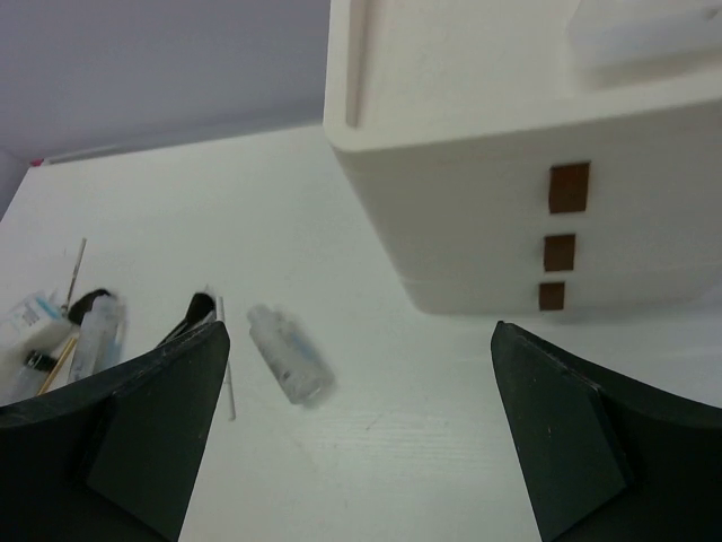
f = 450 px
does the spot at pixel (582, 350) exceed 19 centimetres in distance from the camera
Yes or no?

yes

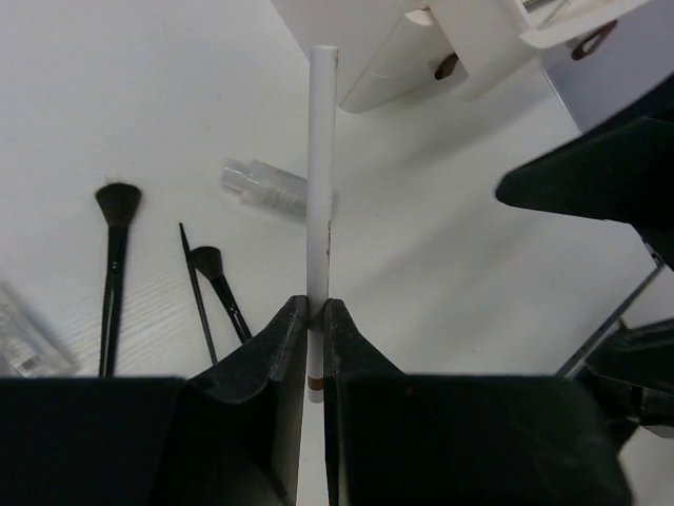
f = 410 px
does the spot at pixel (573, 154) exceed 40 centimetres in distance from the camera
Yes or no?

no

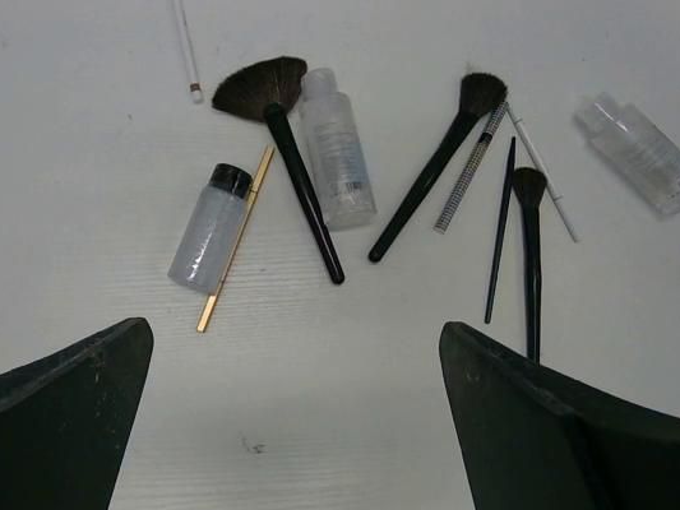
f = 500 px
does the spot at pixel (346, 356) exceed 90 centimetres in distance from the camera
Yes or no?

no

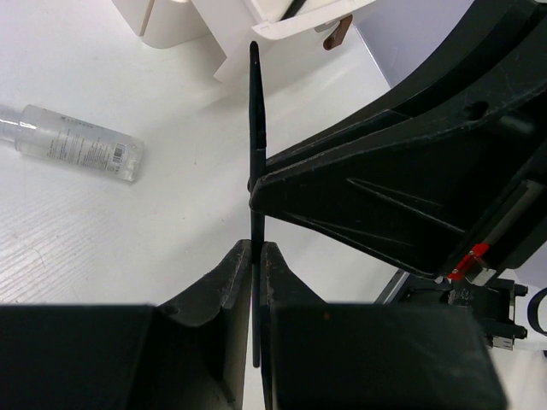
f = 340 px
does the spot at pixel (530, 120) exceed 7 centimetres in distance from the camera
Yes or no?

yes

